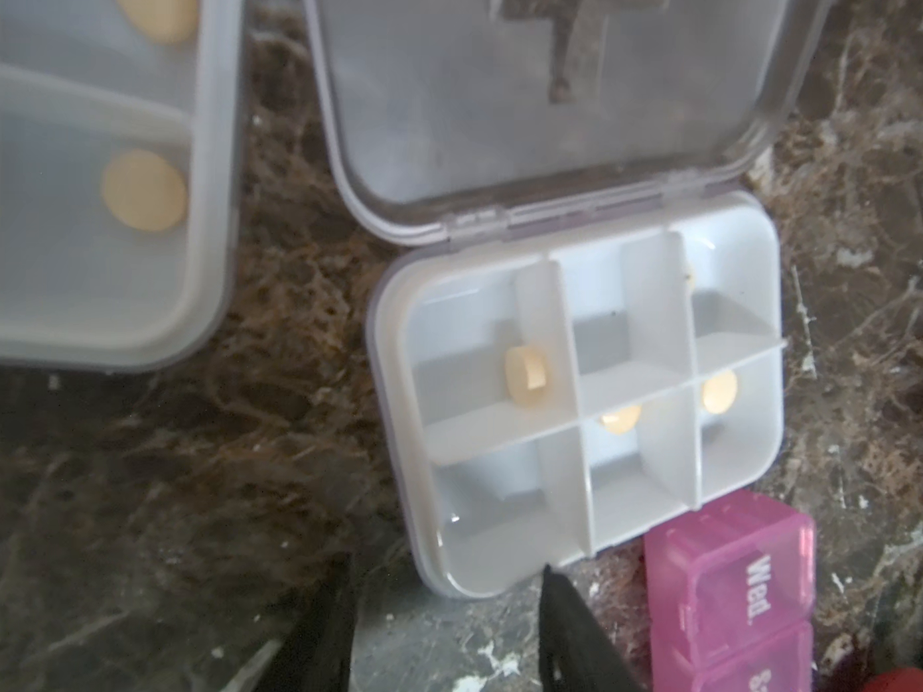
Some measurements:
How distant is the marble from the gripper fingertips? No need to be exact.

7 centimeters.

